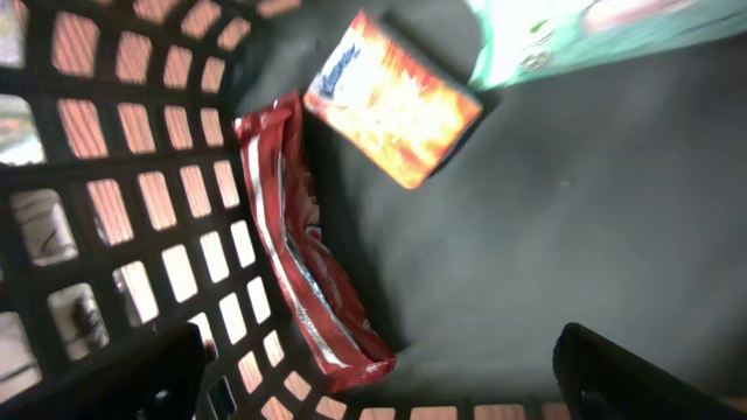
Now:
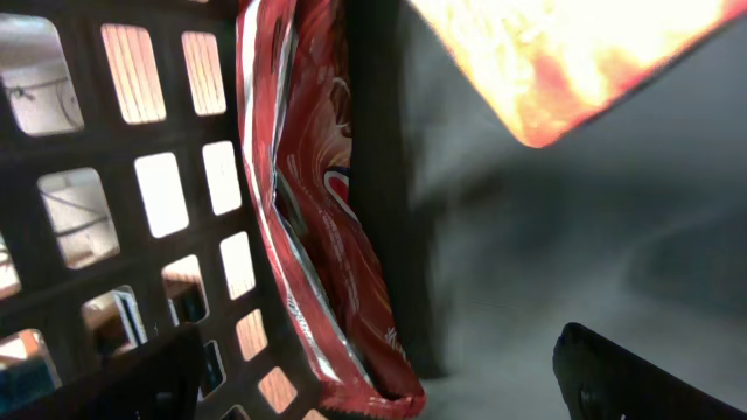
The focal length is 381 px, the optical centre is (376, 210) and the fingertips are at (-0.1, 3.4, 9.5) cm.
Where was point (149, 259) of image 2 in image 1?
[211, 297]
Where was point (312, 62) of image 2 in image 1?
[292, 167]
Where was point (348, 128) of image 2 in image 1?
[315, 199]
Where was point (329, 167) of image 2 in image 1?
[308, 223]
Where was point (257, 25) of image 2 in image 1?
[258, 153]
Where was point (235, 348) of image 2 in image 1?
[265, 358]
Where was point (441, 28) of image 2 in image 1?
[355, 142]
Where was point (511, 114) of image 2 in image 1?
[397, 175]
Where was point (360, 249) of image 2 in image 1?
[336, 269]
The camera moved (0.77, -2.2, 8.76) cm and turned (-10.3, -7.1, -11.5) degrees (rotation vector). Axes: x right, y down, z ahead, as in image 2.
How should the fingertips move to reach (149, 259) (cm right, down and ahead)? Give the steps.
Match in image 1: (211, 297)
Lens distortion: small
Corrected for the turn = (211, 297) rotated by (10.3, 7.1, 11.5) degrees = (260, 197)
Shift in x = 260 - 149 = 111 px
Pixels from centre = 260 - 376 = -116 px
Depth = (focal length × move right - pixels from centre × move ahead) / shift = (381 × 0.77 - (-116) × 8.76) / 111 = (293.37 - (-1016.16)) / 111 = 1309.53 / 111 = 11.8 cm
Right of the camera = (x - centre x) × depth / focal length = (149 - 376) × 11.8 / 381 = -7.0 cm
Down from the camera = (y - centre y) × depth / focal length = (259 - 210) × 11.8 / 381 = 1.5 cm
Offset = (right, down, depth) - fingertips = (-7.0, 1.5, 11.8) - (-0.1, 3.4, 9.5) = (-6.9, -1.9, 2.3) cm
If I closed now, would that point be between the fingertips? no
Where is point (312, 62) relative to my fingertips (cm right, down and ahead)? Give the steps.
Match in image 1: (292, 167)
Lens distortion: small
Corrected for the turn = (292, 167) rotated by (10.3, 7.1, 11.5) degrees = (355, 85)
Shift in x = 355 - 312 = 43 px
Pixels from centre = 355 - 376 = -21 px
Depth = (focal length × move right - pixels from centre × move ahead) / shift = (381 × 0.77 - (-21) × 8.76) / 43 = (293.37 - (-183.96)) / 43 = 477.33 / 43 = 11.1 cm
Right of the camera = (x - centre x) × depth / focal length = (312 - 376) × 11.1 / 381 = -1.9 cm
Down from the camera = (y - centre y) × depth / focal length = (62 - 210) × 11.1 / 381 = -4.3 cm
Offset = (right, down, depth) - fingertips = (-1.9, -4.3, 11.1) - (-0.1, 3.4, 9.5) = (-1.8, -7.7, 1.6) cm
If I closed now, would that point be between the fingertips? no
